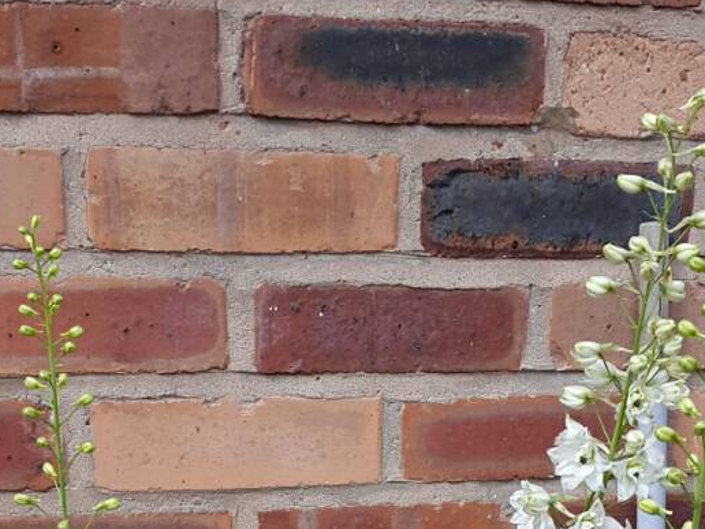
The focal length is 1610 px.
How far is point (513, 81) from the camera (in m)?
1.220
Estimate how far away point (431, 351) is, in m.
1.260
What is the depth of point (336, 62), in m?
1.197
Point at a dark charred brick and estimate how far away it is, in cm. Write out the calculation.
Pixel: (392, 70)
Edge pixels: (245, 64), (543, 75)
Size in pixels = sqrt((543 - 245)**2 + (75 - 64)**2) = 298 px
Actual size ~ 22.3 cm
Distance = focal length * actual size / size in pixels = 1610 * 22.3 / 298 = 120.5 cm
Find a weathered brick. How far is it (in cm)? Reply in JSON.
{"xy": [59, 55], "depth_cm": 117.0}
